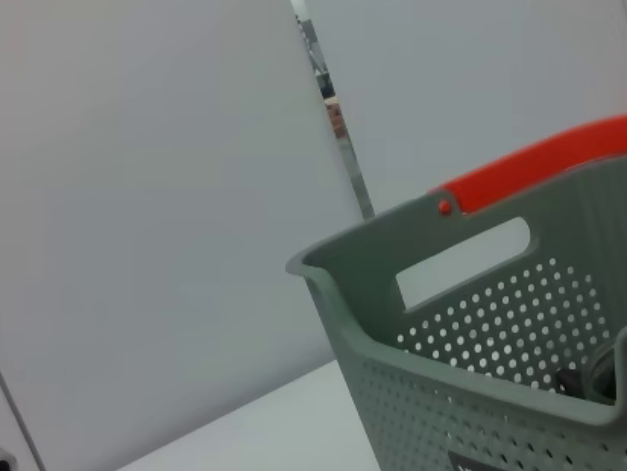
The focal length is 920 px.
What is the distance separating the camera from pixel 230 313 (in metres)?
0.933

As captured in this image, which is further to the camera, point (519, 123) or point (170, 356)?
point (170, 356)

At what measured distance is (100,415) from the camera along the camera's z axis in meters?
0.896

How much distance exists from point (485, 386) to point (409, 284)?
2.068 feet

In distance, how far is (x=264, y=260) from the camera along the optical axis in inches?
37.12

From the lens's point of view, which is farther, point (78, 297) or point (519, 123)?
point (78, 297)

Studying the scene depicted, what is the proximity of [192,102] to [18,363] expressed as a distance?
0.977 ft

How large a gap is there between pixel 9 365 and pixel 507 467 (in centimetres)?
61.1

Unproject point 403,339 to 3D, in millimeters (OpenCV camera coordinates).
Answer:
(56, 65, 573)

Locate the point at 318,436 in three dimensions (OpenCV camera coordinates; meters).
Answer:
(0.004, 0.171, 0.774)

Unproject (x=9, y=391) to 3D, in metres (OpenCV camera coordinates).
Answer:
(-0.284, 0.146, 0.866)

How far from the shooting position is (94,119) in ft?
2.867

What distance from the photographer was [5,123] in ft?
2.779

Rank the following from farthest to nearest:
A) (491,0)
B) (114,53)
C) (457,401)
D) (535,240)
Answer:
1. (114,53)
2. (491,0)
3. (535,240)
4. (457,401)

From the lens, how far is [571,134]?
604mm

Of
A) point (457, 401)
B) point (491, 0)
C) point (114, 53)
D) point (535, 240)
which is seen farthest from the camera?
point (114, 53)

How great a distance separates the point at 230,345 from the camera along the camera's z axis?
936 millimetres

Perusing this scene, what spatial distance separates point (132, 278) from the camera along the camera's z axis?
2.942 ft

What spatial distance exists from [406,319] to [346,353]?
0.101 meters

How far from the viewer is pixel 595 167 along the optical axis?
0.603 meters

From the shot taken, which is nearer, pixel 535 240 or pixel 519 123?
pixel 535 240

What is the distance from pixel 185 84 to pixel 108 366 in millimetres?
285

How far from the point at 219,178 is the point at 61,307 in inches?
7.73
